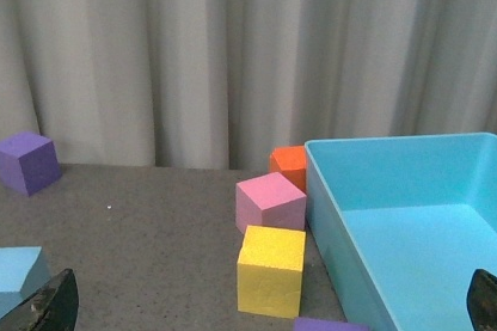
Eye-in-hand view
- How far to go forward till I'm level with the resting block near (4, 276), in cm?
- Roughly 24.0 cm.
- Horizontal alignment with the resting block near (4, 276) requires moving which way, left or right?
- Should be left.
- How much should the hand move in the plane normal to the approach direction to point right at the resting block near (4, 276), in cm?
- You'd move 20.3 cm left and 21.7 cm down.
